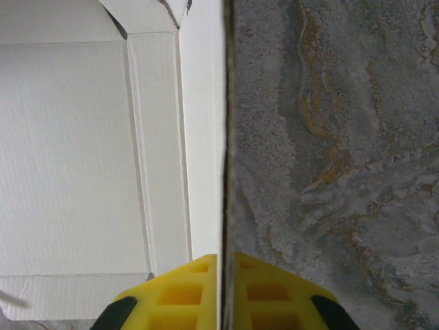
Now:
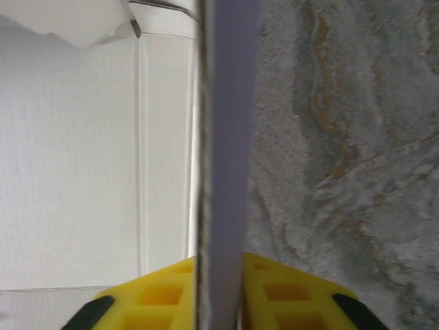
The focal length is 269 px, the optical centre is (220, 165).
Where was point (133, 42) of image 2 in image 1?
[121, 45]
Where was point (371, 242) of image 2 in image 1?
[364, 253]
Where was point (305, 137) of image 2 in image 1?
[292, 139]
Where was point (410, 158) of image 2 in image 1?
[411, 166]
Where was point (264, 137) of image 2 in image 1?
[248, 137]
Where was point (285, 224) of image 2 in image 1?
[269, 226]
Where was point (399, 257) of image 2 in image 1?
[397, 272]
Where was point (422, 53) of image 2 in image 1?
[426, 54]
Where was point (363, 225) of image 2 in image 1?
[355, 235]
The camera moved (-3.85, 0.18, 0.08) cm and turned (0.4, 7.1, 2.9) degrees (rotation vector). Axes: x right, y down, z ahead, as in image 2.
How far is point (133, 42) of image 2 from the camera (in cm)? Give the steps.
Match in image 1: (121, 45)
Lens distortion: small
With the camera's turn undone = (121, 45) rotated by (-0.4, -7.1, -2.9) degrees = (75, 47)
Disparity in x = 75 - 133 = -58 px
Pixels from centre = 75 - 220 = -145 px
Depth = (focal length × move right - pixels from centre × move ahead) / disparity = (269 × (-3.85) - (-145) × 0.08) / (-58) = (-1035.65 - (-11.6)) / (-58) = -1024.05 / (-58) = 17.7 cm
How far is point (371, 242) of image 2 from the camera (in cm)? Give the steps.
Match in image 1: (364, 253)
Lens distortion: small
With the camera's turn undone = (364, 253) rotated by (-0.4, -7.1, -2.9) degrees = (328, 244)
Disparity in x = 328 - 371 = -43 px
Pixels from centre = 328 - 220 = 108 px
Depth = (focal length × move right - pixels from centre × move ahead) / disparity = (269 × (-3.85) - 108 × 0.08) / (-43) = (-1035.65 - 8.64) / (-43) = -1044.29 / (-43) = 24.3 cm
